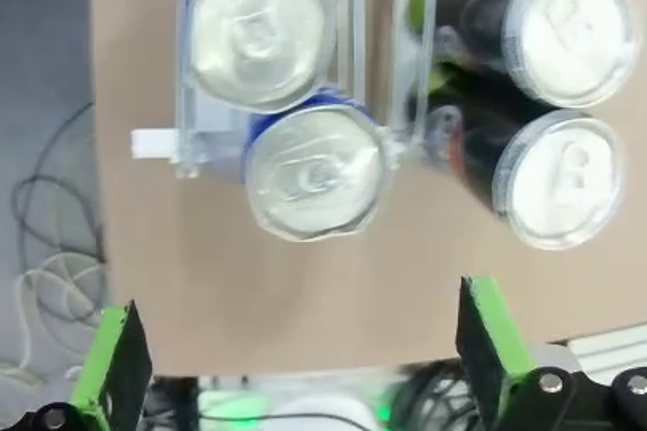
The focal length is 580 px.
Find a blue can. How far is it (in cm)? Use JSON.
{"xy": [316, 157], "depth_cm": 19.8}
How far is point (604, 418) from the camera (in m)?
0.086
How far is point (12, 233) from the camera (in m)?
1.305
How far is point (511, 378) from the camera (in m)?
0.100
